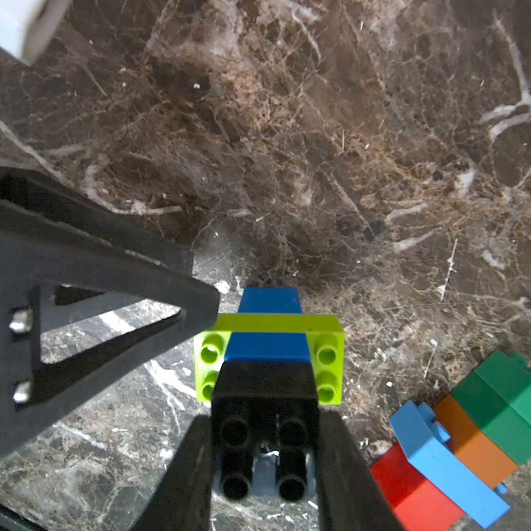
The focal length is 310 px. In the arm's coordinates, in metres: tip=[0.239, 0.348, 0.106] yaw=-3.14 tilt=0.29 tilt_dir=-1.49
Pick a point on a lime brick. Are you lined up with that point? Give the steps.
Lime brick: pixel (275, 324)
Spot straight below the gripper: (268, 430)
Error right in the picture ≈ 0.001 m
Error up in the picture ≈ 0.014 m
Picture right, in the arm's axes = (cos(yaw), sin(yaw)) = (cos(-3.14), sin(-3.14)) = (-1.000, -0.002)
Picture up, in the arm's axes = (-sin(yaw), cos(yaw)) = (0.002, -1.000)
Move = error right × picture right + error up × picture up = 0.001 × (-1.000, -0.002) + 0.014 × (0.002, -1.000) = (-0.001, -0.014) m
New position = tip + move = (0.239, 0.348) + (-0.001, -0.014) = (0.238, 0.334) m
Distance to move = √((-0.001)² + (-0.014)²) = 0.014 m
Lined up (within 0.02 m)? 0.014 < 0.02, so yes
